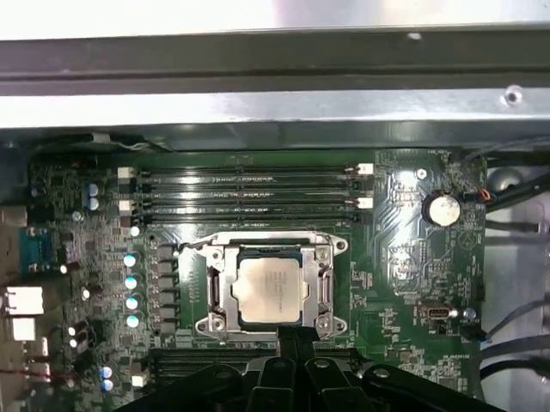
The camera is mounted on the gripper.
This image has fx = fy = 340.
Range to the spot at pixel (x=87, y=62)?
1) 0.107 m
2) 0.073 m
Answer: 2
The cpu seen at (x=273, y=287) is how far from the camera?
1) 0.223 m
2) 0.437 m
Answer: 1
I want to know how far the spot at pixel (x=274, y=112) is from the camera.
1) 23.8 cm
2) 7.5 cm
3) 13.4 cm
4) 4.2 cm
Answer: 2
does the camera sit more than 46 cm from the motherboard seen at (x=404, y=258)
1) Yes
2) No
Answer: 2
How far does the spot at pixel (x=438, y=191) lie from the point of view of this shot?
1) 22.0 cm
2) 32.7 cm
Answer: 1
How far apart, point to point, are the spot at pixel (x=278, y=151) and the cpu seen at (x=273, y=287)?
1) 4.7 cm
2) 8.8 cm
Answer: 2
